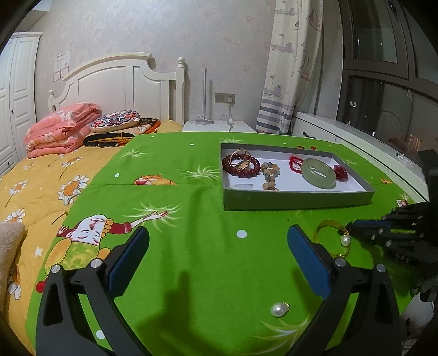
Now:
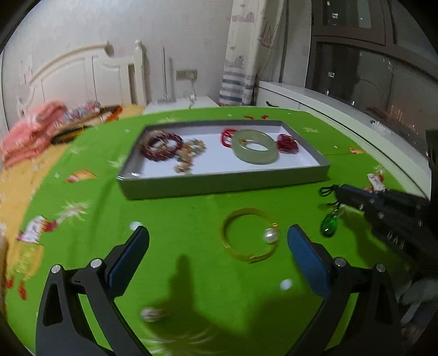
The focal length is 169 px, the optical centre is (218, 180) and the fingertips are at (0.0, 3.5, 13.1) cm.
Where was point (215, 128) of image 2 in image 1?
[281, 154]
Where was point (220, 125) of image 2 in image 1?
[284, 151]
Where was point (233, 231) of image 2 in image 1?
[321, 238]
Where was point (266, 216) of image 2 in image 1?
[339, 227]
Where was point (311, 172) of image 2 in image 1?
[361, 196]
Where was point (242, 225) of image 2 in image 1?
[324, 234]
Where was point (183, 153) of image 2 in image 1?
[268, 173]
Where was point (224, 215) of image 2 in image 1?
[312, 227]
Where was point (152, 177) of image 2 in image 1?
[255, 191]
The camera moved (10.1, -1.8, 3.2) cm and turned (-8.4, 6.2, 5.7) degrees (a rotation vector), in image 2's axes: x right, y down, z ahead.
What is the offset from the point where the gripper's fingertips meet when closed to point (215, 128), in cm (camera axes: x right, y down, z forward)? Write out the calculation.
In image 1: (281, 154)
Lens distortion: too large to triangulate
Depth by eye ≈ 32.3 cm
Right of the camera ≈ -0.6 cm
Down from the camera ≈ -10.2 cm
Offset = (right, down, depth) - fingertips = (-0.6, -10.2, 32.3) - (0.0, 3.5, 13.1) = (-0.6, -13.7, 19.2) cm
Is that point where the fingertips would close? no
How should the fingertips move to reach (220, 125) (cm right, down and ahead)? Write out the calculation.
In image 1: (284, 151)
Lens distortion: too large to triangulate
Depth by eye ≈ 32.3 cm
Right of the camera ≈ 0.4 cm
Down from the camera ≈ -10.9 cm
Offset = (right, down, depth) - fingertips = (0.4, -10.9, 32.3) - (0.0, 3.5, 13.1) = (0.4, -14.4, 19.2) cm
Is that point where the fingertips would close? no
